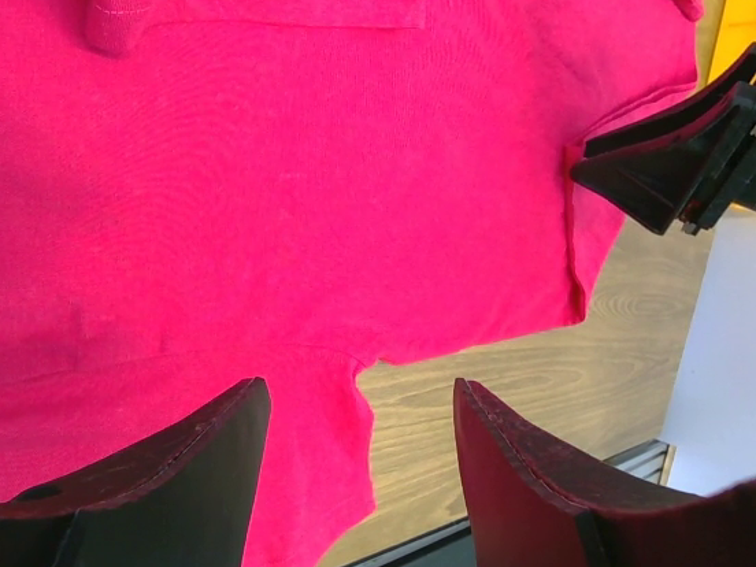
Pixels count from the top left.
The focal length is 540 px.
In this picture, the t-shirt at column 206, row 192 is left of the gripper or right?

left

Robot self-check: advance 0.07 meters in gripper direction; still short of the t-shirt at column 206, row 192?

yes

